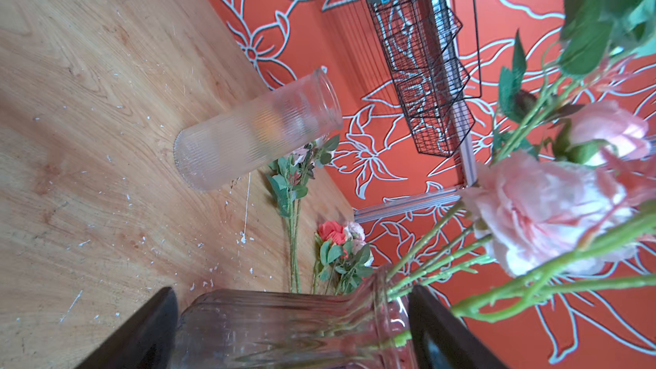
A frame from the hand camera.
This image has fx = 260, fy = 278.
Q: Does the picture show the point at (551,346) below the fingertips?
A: yes
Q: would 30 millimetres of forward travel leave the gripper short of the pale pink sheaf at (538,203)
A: yes
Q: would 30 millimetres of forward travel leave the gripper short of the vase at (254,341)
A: yes
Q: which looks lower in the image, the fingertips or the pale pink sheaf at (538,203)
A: the fingertips
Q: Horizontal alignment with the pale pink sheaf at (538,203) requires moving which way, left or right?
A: right
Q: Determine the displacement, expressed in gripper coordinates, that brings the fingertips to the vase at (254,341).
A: left 2.9 centimetres / down 14.6 centimetres / forward 6.9 centimetres
